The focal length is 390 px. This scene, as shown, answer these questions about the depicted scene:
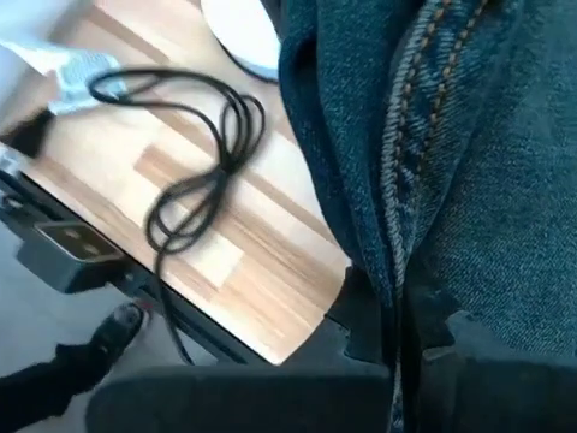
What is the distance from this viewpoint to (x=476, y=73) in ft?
0.336

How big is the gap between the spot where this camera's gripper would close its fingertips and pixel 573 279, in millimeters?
87

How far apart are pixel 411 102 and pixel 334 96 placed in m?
0.020

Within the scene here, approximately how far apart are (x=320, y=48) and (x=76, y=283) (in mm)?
251

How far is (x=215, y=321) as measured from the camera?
0.297 metres

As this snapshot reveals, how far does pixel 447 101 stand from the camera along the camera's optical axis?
0.100 metres

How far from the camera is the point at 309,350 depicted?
6.2 cm

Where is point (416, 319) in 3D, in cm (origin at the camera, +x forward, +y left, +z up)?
(7.0, -2.4, -1.9)

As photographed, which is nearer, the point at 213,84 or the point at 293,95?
the point at 293,95

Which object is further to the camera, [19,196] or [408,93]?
[19,196]

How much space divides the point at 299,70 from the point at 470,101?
0.048 metres

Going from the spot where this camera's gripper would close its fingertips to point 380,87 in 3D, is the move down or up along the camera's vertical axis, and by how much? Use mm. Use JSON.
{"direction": "up", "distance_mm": 53}

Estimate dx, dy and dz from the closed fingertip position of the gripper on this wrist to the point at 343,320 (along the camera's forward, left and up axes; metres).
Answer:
(-0.036, 0.012, 0.000)

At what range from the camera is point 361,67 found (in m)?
0.096

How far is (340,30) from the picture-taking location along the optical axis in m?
0.097

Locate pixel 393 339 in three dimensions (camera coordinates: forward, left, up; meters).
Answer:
(0.075, -0.021, -0.024)

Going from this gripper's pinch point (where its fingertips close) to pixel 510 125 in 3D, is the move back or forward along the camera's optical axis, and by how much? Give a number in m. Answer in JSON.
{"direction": "forward", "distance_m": 0.026}

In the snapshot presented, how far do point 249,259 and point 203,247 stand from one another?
0.120 ft

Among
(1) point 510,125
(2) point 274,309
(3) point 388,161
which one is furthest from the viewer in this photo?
(2) point 274,309

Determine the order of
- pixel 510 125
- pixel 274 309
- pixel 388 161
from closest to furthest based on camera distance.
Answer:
pixel 388 161, pixel 510 125, pixel 274 309

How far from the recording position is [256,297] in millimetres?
291

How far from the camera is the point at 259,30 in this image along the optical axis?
11.40 inches

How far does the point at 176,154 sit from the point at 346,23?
9.42 inches

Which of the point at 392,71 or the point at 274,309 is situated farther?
the point at 274,309

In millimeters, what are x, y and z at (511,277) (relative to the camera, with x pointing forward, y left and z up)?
(127, -77, -21)

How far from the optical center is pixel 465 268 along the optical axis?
0.408 feet
